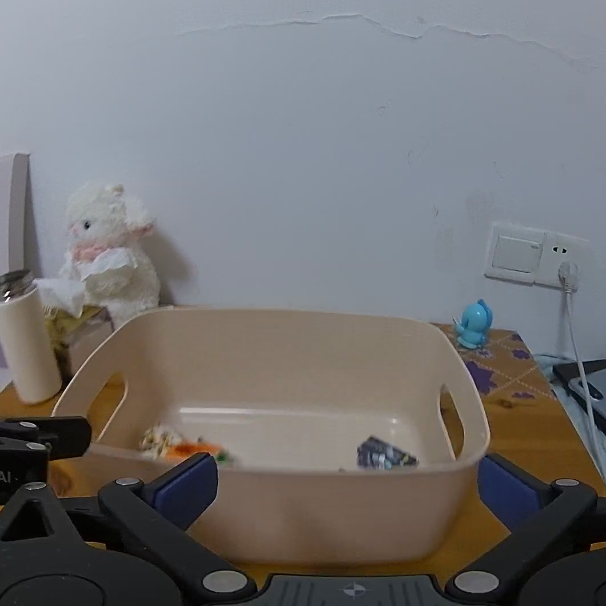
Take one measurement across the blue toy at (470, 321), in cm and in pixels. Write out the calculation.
Physical size ≈ 5.1 cm
Endpoints: (462, 313), (486, 338)
Apparent size = √((486 - 462)² + (338 - 313)²) = 35 px
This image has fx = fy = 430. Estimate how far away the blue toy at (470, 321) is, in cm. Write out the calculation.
Distance from the camera = focal length × physical size / apparent size = 430 × 5.1 / 35 = 62.7 cm
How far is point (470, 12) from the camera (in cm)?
42.8
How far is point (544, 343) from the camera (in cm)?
69.5
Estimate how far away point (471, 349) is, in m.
0.608
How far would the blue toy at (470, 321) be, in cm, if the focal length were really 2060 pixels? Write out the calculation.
Distance from the camera = focal length × physical size / apparent size = 2060 × 5.1 / 35 = 300.2 cm
